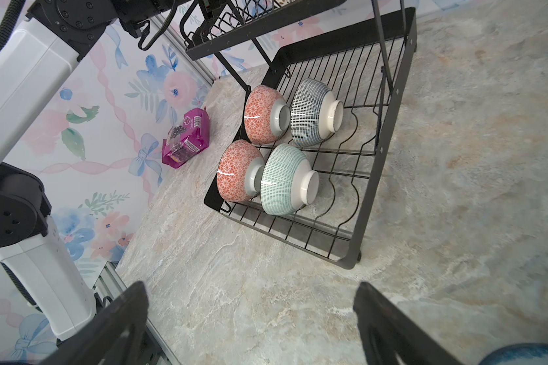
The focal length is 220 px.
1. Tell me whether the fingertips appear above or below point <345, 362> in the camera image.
above
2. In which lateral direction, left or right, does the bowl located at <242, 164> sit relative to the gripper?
left
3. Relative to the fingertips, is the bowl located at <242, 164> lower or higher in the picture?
higher
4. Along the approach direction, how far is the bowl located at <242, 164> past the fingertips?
27.8 centimetres
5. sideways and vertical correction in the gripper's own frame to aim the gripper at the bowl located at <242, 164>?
2.3 centimetres left, 7.3 centimetres down
